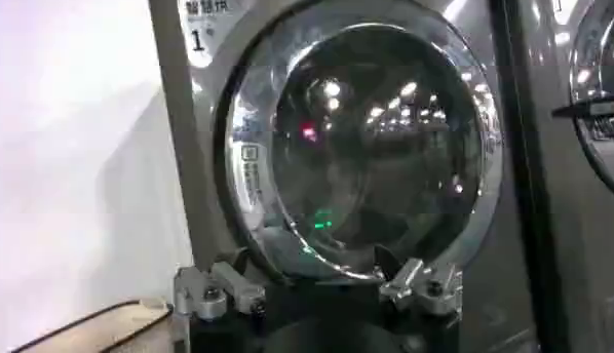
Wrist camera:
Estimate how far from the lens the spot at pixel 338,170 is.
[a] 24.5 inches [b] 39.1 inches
[a] 24.5 inches
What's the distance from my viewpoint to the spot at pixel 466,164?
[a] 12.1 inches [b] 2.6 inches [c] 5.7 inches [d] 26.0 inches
[d] 26.0 inches
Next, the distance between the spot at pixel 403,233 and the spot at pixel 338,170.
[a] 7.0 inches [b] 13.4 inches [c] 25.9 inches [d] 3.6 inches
[a] 7.0 inches
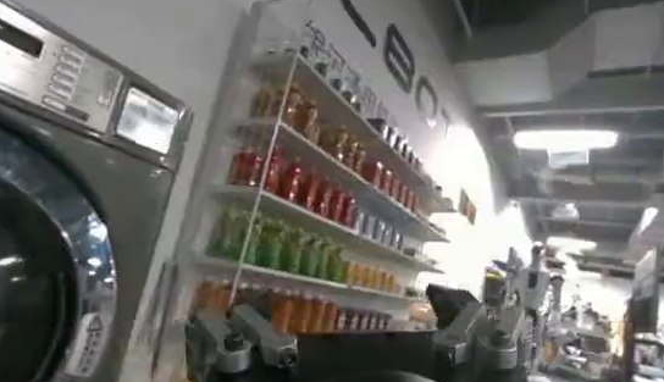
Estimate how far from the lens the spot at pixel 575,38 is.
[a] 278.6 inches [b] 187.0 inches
[b] 187.0 inches
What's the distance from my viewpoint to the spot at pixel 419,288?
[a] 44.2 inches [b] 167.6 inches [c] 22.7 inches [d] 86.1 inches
[b] 167.6 inches
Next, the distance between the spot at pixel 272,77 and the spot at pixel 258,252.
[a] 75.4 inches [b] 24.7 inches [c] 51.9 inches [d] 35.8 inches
[d] 35.8 inches
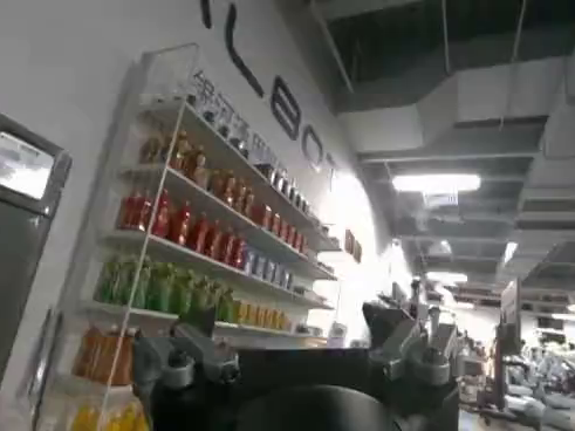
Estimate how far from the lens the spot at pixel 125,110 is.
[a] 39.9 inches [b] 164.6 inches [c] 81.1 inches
[c] 81.1 inches
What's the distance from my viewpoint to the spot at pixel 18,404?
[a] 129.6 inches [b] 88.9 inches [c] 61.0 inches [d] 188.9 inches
[c] 61.0 inches
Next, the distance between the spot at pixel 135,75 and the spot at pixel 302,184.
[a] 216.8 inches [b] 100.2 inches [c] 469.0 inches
[b] 100.2 inches
